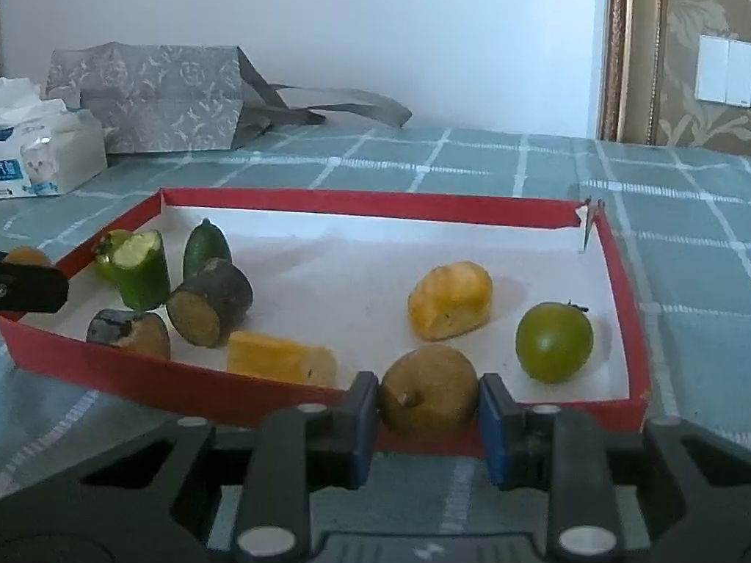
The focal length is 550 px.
> Of the two, the green round fruit at pixel (x=555, y=334) and the brown round fruit at pixel (x=429, y=390), which one is farther back?
green round fruit
> Verify: width of the green round fruit at pixel (x=555, y=334) > 3 in? (yes/no)
No
> Measure the brown round fruit at pixel (x=429, y=390) to the green round fruit at pixel (x=555, y=334), straight line. Give it in inches. Roughly is fine.
4
